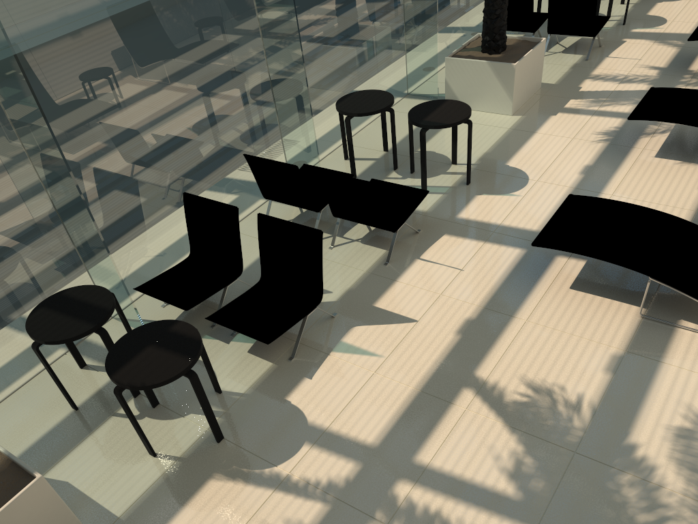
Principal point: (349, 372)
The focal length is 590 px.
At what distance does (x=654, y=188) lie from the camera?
629 centimetres

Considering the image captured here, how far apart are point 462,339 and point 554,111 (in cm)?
462

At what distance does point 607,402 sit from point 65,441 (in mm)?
4164

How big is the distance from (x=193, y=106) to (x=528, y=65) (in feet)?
15.2

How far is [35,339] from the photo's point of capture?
4421mm

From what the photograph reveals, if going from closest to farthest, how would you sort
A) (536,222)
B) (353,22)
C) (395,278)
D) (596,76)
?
(395,278) < (536,222) < (353,22) < (596,76)

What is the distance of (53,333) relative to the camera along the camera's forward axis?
4.44 metres

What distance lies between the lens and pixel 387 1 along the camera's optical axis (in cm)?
767

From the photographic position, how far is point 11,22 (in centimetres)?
422

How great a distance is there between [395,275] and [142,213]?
8.16ft

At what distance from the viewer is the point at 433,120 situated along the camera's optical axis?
629 centimetres

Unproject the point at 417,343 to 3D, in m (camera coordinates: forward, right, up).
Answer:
(5.03, 0.58, 0.25)

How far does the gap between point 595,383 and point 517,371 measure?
0.58 metres

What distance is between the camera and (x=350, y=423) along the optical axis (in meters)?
4.50

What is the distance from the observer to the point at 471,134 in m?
6.39

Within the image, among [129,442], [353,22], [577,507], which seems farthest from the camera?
[353,22]

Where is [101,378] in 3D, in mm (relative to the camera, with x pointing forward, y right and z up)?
(5186, -2156, -49)

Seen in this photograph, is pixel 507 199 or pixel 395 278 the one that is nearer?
pixel 395 278

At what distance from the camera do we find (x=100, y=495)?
4298mm

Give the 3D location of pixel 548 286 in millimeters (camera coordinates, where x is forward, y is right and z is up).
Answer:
(5364, 1800, 780)

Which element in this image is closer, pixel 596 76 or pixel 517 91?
pixel 517 91

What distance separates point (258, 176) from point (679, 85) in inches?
234

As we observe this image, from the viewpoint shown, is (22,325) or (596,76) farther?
(596,76)
